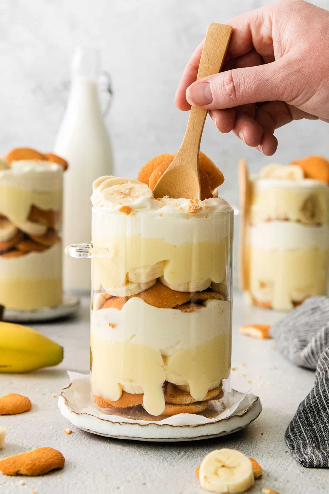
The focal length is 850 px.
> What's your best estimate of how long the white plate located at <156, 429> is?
Roughly 10.3 cm
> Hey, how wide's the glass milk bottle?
Roughly 6.0 cm
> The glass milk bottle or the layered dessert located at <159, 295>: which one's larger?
The glass milk bottle
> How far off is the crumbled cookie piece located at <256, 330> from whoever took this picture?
Roughly 72.3 cm
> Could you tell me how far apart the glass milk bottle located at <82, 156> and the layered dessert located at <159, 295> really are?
Roughly 43.5 cm
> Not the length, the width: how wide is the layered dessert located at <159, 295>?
Roughly 7.5 cm
